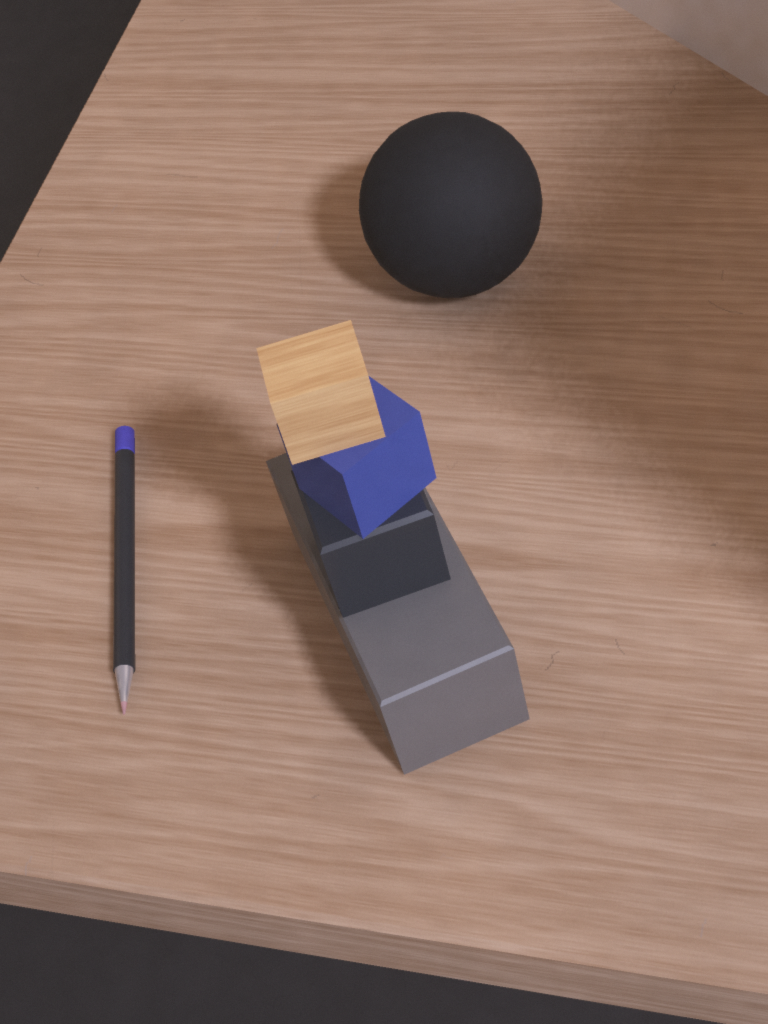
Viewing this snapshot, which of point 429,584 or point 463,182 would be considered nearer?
point 429,584

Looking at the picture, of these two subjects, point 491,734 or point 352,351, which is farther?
point 491,734

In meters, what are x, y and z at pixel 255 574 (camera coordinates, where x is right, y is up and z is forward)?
(-0.043, -0.021, 0.544)

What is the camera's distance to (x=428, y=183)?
0.56m

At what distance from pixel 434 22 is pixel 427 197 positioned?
0.20m

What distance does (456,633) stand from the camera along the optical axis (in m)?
0.46

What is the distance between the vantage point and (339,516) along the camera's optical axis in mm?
452

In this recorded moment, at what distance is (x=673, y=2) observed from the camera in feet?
2.18

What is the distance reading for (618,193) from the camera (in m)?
0.63

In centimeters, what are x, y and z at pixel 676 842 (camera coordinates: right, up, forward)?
(8.2, -9.3, 45.6)

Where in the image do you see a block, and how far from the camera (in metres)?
(320,392), 0.414 metres

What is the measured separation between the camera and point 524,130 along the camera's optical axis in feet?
2.17

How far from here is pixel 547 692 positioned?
0.49 m

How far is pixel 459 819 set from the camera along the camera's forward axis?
47.3 centimetres

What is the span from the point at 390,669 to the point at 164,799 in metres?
0.09

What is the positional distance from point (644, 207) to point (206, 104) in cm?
21.0

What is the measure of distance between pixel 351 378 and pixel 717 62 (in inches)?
12.78

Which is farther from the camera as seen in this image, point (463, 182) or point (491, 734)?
point (463, 182)
